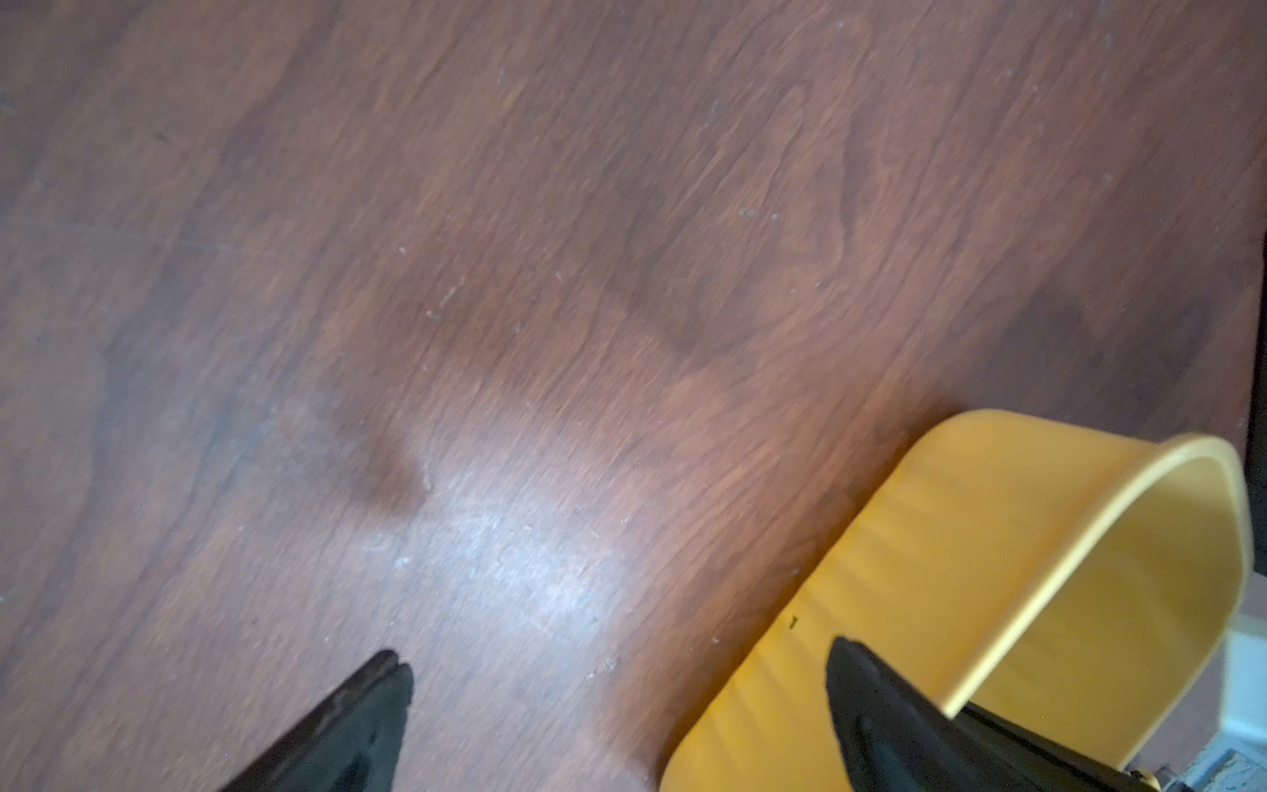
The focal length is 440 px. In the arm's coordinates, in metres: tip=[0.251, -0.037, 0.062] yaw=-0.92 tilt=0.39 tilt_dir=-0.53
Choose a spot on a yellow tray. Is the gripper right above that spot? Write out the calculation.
Yellow tray: pixel (1040, 565)
Where the gripper would land: (573, 526)
Error right in the image: about 0.131 m
Error up in the image: about -0.009 m
Image right, in the arm's axes = (cos(yaw), sin(yaw)) = (cos(-0.92), sin(-0.92)) = (0.606, -0.796)
Image up, in the arm's axes = (-sin(yaw), cos(yaw)) = (0.796, 0.606)
Move = error right * image right + error up * image up = 0.131 * (0.606, -0.796) + (-0.009) * (0.796, 0.606) = (0.072, -0.110) m
Target = tip + move = (0.251, -0.037) + (0.072, -0.110) = (0.323, -0.147) m
Distance to move = sqrt(0.072^2 + (-0.110)^2) = 0.131 m
Lined up (within 0.02 m)? 0.131 >= 0.02, so no
